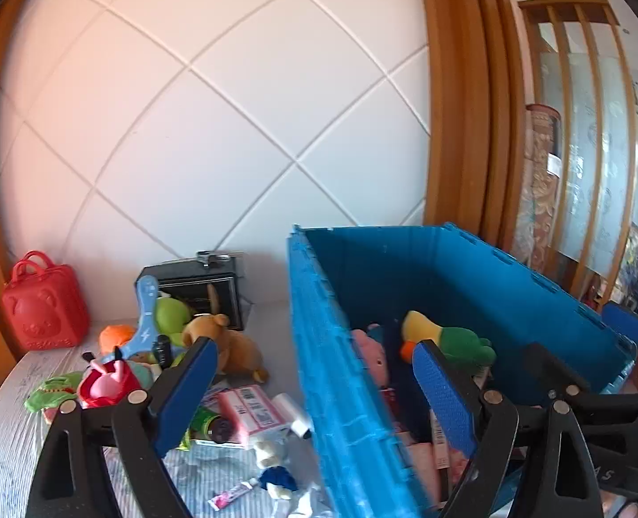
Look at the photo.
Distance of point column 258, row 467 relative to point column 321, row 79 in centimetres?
around 94.3 cm

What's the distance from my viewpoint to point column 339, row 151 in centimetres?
around 77.3 cm

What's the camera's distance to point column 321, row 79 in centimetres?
around 67.0 cm

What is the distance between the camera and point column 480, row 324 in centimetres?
around 50.8 cm

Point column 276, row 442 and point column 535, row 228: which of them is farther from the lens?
point column 535, row 228

